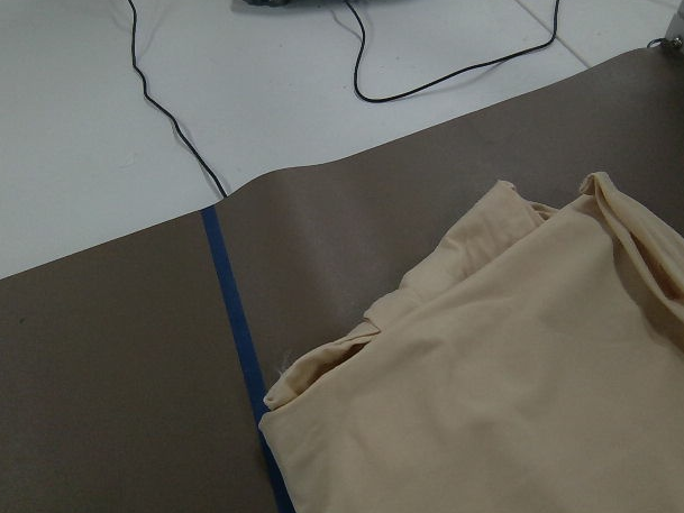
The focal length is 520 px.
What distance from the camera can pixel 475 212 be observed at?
318 mm

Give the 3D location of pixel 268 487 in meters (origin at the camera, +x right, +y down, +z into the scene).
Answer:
(-0.036, 0.116, 0.261)

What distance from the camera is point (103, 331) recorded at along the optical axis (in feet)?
1.06

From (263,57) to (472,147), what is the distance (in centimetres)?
36.4

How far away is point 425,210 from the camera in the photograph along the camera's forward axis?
1.129ft

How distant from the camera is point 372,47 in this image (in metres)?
0.62

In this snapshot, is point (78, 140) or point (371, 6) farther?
point (371, 6)

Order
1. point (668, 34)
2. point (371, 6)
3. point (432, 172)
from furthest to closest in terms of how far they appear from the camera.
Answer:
point (371, 6)
point (668, 34)
point (432, 172)

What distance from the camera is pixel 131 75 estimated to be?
0.65 m

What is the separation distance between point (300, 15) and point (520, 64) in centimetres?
28.8

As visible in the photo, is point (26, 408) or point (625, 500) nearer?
point (625, 500)

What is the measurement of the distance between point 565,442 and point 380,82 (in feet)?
1.44

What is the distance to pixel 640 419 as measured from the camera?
25.6cm

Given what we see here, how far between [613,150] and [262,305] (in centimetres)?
25.4

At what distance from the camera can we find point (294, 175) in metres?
0.37

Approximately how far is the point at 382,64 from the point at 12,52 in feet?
1.69

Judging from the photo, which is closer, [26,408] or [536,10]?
[26,408]

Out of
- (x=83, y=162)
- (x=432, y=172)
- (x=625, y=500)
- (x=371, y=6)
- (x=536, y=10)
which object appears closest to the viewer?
(x=625, y=500)

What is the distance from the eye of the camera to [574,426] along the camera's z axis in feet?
0.84

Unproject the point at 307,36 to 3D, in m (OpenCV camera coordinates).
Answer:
(-0.043, -0.273, 0.647)

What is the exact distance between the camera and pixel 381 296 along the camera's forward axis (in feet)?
1.03

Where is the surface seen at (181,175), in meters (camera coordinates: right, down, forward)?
(-0.166, -0.084, 0.541)

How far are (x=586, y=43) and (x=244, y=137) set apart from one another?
1.281ft
